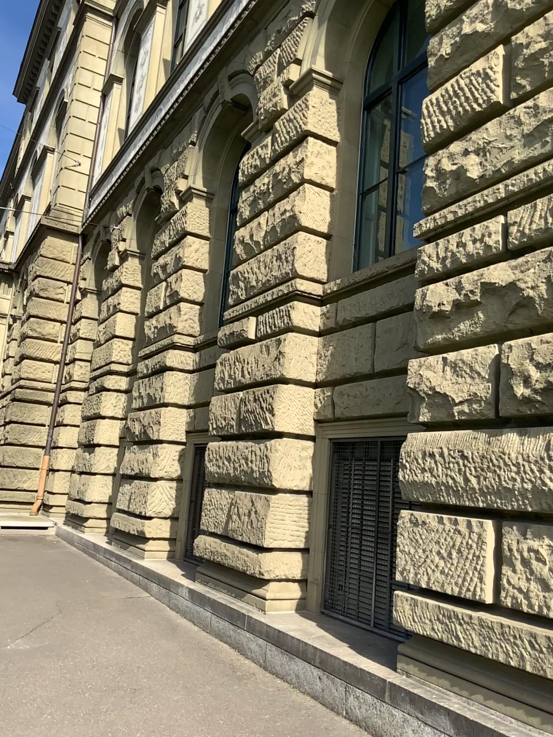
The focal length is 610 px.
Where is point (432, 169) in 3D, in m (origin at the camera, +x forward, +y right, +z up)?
(4.43, 1.13, 1.37)

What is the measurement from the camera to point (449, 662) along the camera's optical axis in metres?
3.52

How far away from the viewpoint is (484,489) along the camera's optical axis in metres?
3.46

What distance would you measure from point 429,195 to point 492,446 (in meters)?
1.93

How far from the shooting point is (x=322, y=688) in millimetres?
4184

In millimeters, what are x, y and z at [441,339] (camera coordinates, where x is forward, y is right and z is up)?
(4043, 1088, 137)

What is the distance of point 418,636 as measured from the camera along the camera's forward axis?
12.2ft

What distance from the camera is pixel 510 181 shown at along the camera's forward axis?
3.76m

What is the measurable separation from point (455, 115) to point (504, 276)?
140 cm

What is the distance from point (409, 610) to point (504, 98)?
3283 millimetres

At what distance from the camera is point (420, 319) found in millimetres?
4234

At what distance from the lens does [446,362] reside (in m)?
3.90

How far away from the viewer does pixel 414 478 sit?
155 inches

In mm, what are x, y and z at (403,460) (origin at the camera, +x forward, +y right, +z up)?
(4086, 850, -666)

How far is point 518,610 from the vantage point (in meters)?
3.17
